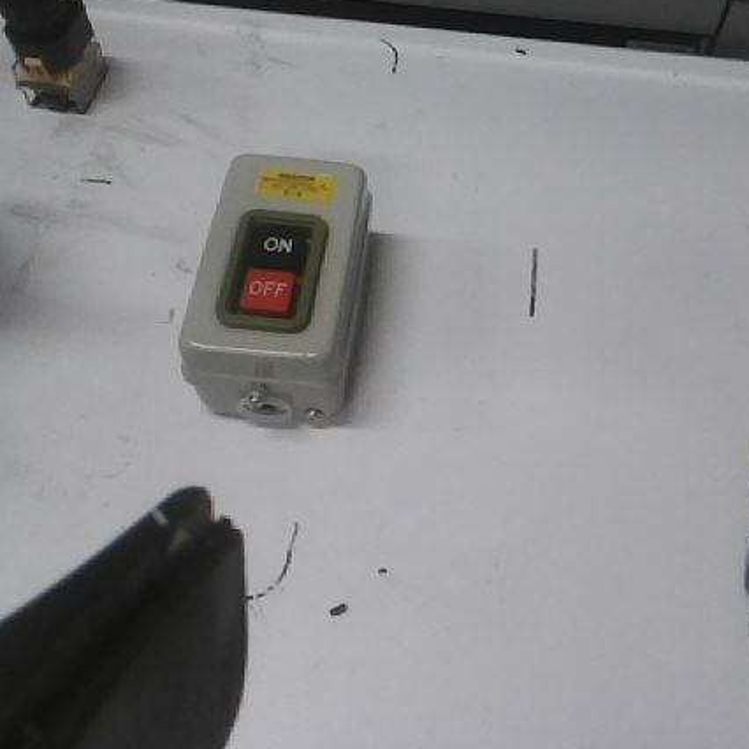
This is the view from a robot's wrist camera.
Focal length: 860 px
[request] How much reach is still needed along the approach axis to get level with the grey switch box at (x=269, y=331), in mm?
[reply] 187 mm forward.
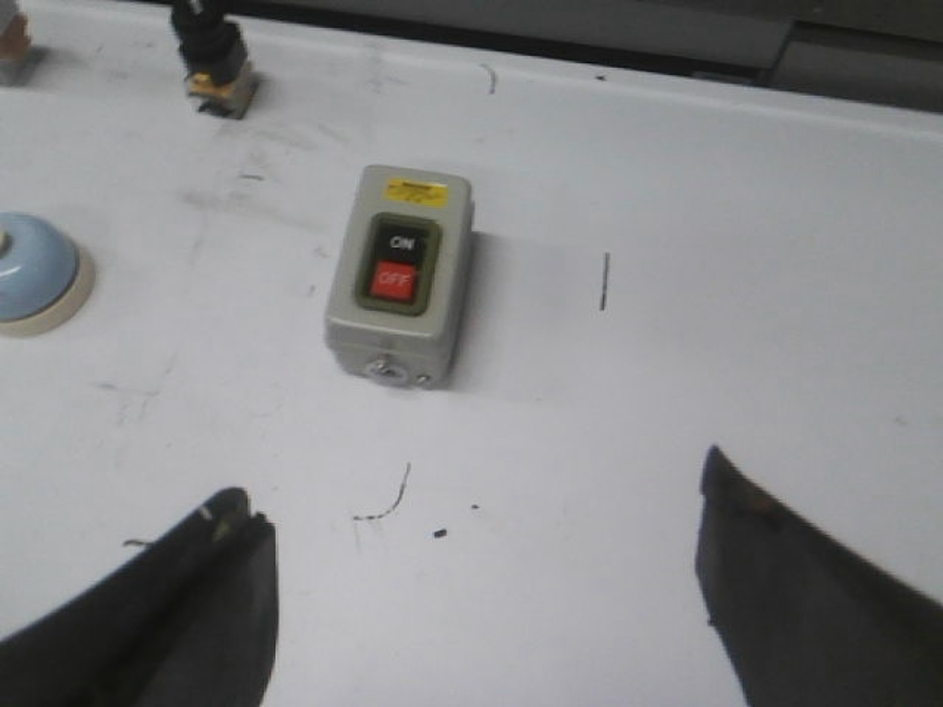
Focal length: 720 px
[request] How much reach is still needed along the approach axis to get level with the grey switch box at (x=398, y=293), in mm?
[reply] 211 mm forward.
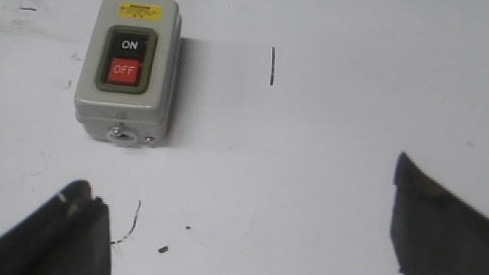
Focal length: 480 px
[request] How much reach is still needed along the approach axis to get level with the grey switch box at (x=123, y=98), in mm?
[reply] 184 mm forward.
